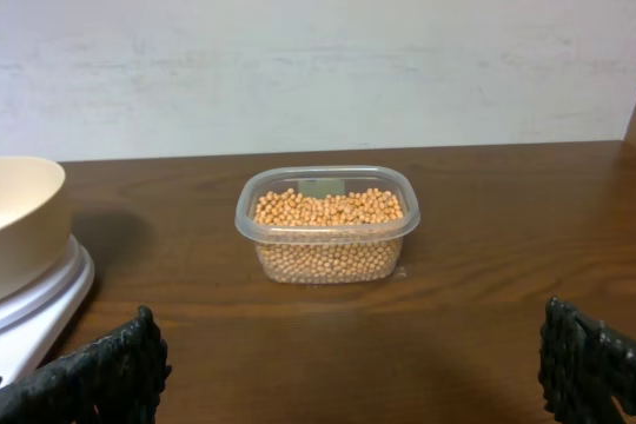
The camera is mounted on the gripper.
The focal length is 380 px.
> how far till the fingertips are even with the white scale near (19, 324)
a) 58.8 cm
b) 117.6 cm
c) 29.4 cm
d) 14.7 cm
d) 14.7 cm
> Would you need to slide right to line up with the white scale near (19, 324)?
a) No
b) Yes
a) No
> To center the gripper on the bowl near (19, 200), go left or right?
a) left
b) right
a) left
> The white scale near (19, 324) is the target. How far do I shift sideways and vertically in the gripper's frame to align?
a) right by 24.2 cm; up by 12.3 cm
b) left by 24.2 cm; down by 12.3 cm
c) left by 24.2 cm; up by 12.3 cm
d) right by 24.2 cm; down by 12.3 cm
b) left by 24.2 cm; down by 12.3 cm
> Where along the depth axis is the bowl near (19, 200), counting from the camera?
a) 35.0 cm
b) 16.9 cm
a) 35.0 cm
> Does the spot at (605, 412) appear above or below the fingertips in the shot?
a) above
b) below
b) below
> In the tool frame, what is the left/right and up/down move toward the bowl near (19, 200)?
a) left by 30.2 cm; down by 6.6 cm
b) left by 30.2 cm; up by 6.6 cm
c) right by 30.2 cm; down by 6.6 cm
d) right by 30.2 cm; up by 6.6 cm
a) left by 30.2 cm; down by 6.6 cm
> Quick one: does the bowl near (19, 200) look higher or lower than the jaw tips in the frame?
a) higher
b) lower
a) higher
